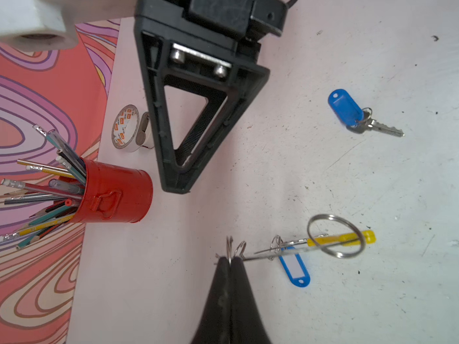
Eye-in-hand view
(1) If air were blown at the red pencil tin near [119, 188] from the photo's middle outward, which way would the red pencil tin near [119, 188] be pushed, left or right?
a: right
b: left
Solution: b: left
(2) Where should a highlight box go to cover the red pencil tin near [119, 188], right or left?
a: right
b: left
Solution: b: left
